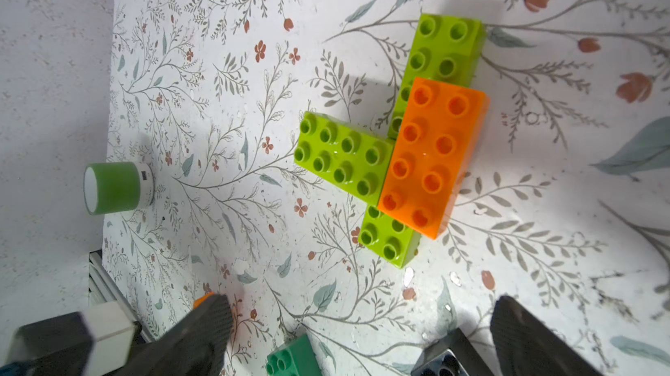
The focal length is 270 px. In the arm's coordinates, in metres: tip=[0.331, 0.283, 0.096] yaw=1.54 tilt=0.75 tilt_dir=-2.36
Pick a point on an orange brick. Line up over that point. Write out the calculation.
Orange brick: at (447, 108)
Spot straight below the gripper: (439, 252)
Error right in the image ≈ 0.019 m
Error up in the image ≈ 0.071 m
Image right, in the arm's axes = (cos(yaw), sin(yaw)) = (cos(1.54), sin(1.54)) = (0.031, 1.000)
Image up, in the arm's axes = (-sin(yaw), cos(yaw)) = (-1.000, 0.031)
Move = error right × image right + error up × image up = 0.019 × (0.031, 1.000) + 0.071 × (-1.000, 0.031) = (-0.070, 0.021) m
Goal = tip + move = (0.331, 0.283) + (-0.070, 0.021) = (0.261, 0.304) m
Length of the move = √((-0.070)² + 0.021²) = 0.073 m
Already lined up (within 0.02 m)? 0.073 ≥ 0.02, so no
